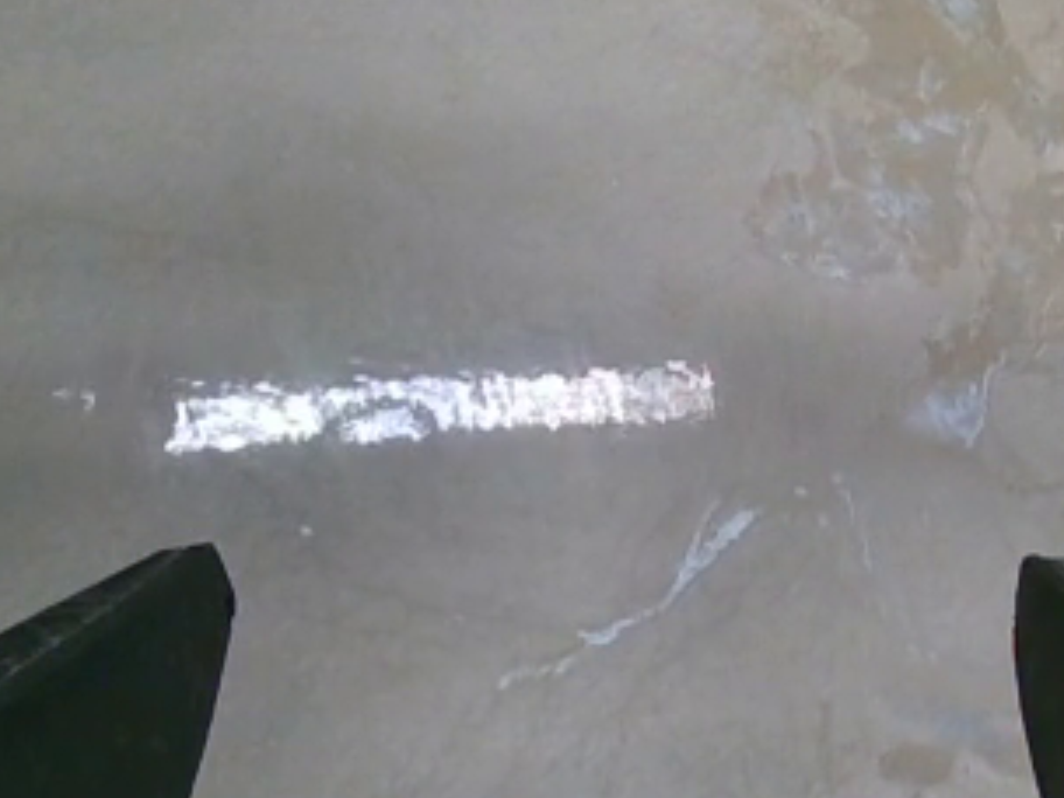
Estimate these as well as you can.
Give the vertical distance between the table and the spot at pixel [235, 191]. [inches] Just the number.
0.0
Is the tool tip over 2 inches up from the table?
yes
